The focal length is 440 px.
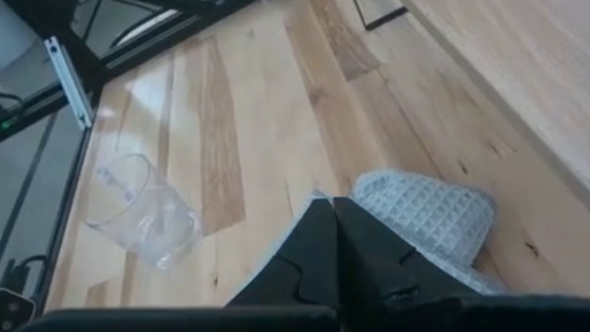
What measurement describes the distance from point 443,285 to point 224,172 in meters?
0.392

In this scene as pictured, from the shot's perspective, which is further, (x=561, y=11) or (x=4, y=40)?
(x=4, y=40)

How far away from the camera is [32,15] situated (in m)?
0.619

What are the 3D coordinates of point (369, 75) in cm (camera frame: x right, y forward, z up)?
(7.6, 44.2, 9.2)

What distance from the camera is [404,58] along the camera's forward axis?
0.437m

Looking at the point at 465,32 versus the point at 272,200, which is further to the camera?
the point at 272,200

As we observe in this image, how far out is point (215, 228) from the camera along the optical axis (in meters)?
0.401

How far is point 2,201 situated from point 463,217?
108.88 inches

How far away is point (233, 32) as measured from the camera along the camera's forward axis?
63.3 centimetres

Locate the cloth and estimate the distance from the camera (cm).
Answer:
(423,208), 28.3 cm

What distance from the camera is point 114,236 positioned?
14.13 inches

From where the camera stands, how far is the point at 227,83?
550 millimetres

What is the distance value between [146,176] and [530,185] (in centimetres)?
29.4

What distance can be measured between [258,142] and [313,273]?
1.269 feet

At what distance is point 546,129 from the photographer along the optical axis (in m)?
0.152

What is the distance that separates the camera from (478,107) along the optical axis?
360 mm

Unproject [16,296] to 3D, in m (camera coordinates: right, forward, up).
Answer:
(-0.266, 0.413, -0.125)

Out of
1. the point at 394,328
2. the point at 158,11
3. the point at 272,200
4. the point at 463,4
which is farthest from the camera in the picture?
the point at 158,11
